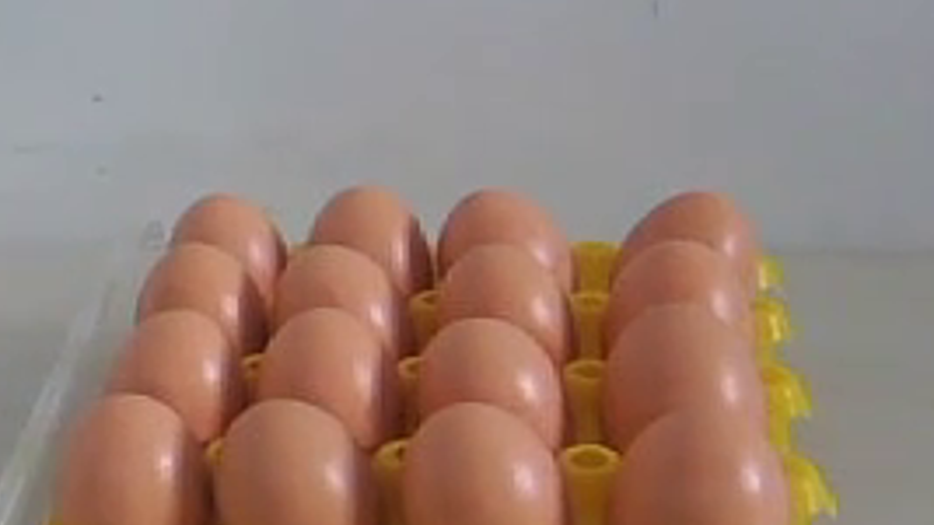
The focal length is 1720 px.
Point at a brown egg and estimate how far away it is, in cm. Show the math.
Pixel: (484, 491)
Edge pixels: (404, 505), (564, 505)
Apparent size = 564 - 404 = 160 px
Physical size ~ 3.9 cm
Distance = focal length * physical size / apparent size = 1720 * 3.9 / 160 = 41.9 cm
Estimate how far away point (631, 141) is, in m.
0.670
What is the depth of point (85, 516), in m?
0.444
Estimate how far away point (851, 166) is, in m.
0.655
